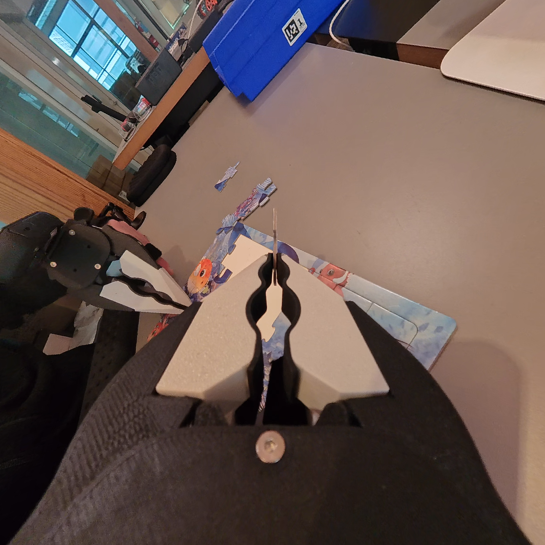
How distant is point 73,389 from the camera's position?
1.183 ft

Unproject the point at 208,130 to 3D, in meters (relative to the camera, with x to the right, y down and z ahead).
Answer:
(-0.159, -0.357, 0.623)

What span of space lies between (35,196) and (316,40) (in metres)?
0.800

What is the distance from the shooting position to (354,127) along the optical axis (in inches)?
11.04

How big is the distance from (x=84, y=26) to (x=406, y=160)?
654.7 cm

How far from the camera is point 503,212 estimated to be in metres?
0.154

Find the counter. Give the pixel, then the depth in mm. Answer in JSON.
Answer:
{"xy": [392, 164], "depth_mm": 224}

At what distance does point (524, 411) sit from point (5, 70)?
4960 millimetres

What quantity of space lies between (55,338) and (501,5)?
126.49 inches

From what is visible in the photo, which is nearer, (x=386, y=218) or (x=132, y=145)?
(x=386, y=218)

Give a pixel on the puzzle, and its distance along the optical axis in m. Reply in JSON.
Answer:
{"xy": [407, 321], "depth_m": 0.159}

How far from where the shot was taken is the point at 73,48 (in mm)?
4328

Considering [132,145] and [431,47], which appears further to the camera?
[132,145]

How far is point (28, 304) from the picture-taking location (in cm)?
41.7

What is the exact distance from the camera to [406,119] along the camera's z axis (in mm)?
237

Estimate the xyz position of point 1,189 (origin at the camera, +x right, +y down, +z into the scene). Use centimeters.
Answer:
(-71.1, -21.8, 65.0)

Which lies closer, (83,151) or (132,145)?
(132,145)

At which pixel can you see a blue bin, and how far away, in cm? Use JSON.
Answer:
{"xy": [260, 42], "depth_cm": 45.1}

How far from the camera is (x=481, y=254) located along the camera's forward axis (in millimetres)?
151

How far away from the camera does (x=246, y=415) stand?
197 millimetres
